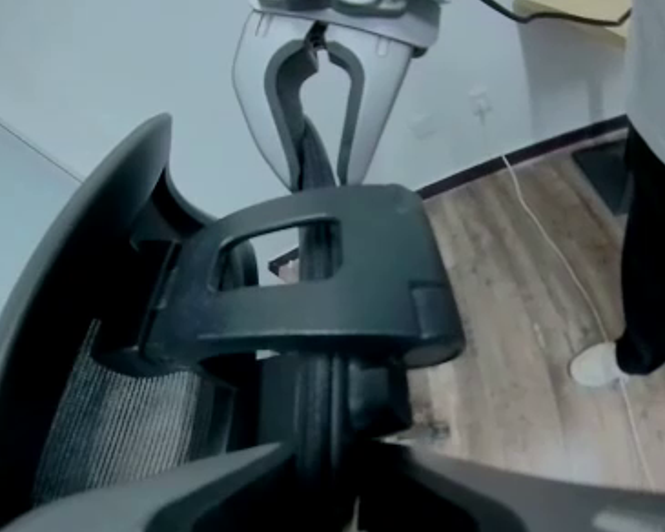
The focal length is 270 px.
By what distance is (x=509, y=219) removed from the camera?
1.171m

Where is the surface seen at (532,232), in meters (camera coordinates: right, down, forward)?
(0.873, -0.171, 1.082)

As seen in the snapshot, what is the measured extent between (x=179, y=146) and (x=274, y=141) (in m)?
1.159

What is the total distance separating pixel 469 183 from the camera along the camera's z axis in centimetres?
139.1

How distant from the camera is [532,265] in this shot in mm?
1013

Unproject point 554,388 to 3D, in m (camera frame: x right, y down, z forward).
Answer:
(0.773, 0.389, 0.746)

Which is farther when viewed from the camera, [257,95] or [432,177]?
[432,177]

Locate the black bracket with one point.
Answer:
(306, 286)

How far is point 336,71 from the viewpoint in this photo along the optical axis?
0.980 metres

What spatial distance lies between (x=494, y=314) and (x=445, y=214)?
58.1 centimetres

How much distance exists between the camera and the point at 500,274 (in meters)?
1.066

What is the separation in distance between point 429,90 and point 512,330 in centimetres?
101.4

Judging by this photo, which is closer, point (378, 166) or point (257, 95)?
point (257, 95)

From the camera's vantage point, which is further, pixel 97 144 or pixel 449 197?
pixel 449 197

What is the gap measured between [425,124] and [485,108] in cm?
29.3

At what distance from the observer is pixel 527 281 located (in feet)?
3.251

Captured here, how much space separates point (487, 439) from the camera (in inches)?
30.14

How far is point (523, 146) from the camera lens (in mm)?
1245
